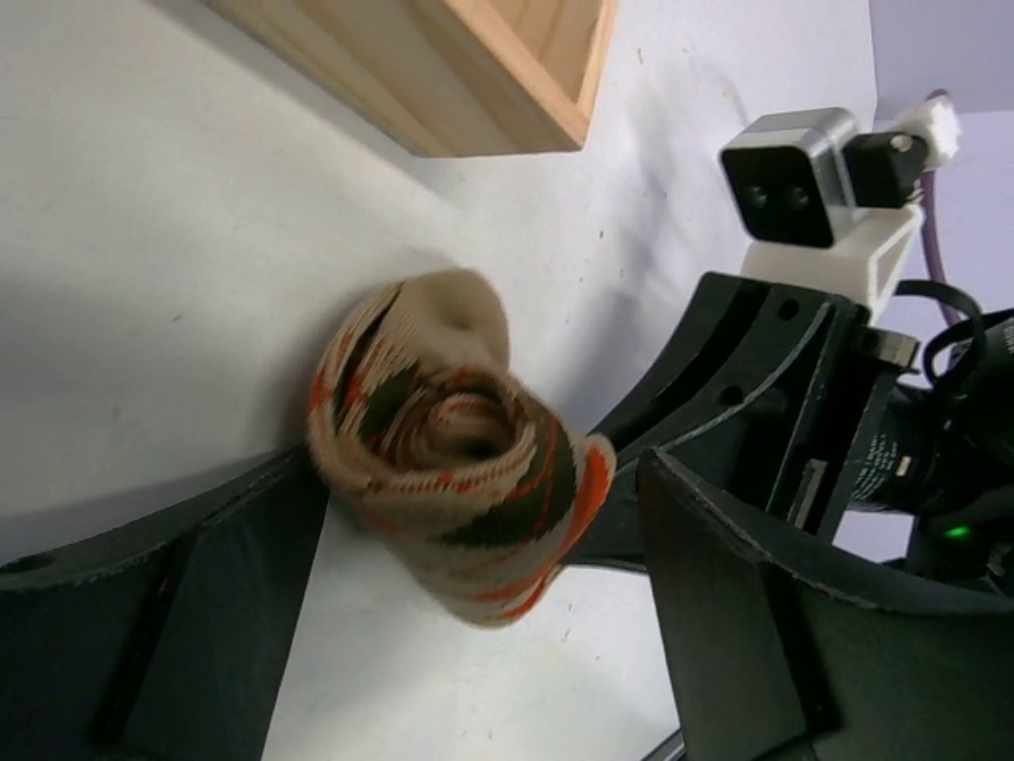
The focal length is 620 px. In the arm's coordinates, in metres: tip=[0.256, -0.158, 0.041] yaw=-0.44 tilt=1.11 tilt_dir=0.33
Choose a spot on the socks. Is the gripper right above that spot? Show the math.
Socks: at (460, 460)
Going straight down, the gripper lands at: (473, 456)
Offset right in the image ~ -0.004 m
Offset up in the image ~ -0.001 m
Image right, in the arm's axes = (cos(yaw), sin(yaw)) = (cos(-0.44), sin(-0.44)) = (0.905, -0.426)
Image up, in the arm's axes = (-sin(yaw), cos(yaw)) = (0.426, 0.905)
Move = offset right * image right + offset up * image up = -0.004 * (0.905, -0.426) + (-0.001) * (0.426, 0.905) = (-0.004, 0.001) m
Target = tip + move = (0.256, -0.158) + (-0.004, 0.001) = (0.252, -0.157) m
Distance to move = sqrt((-0.004)**2 + 0.001**2) = 0.004 m
Lined up (within 0.02 m)? 0.004 < 0.02, so yes
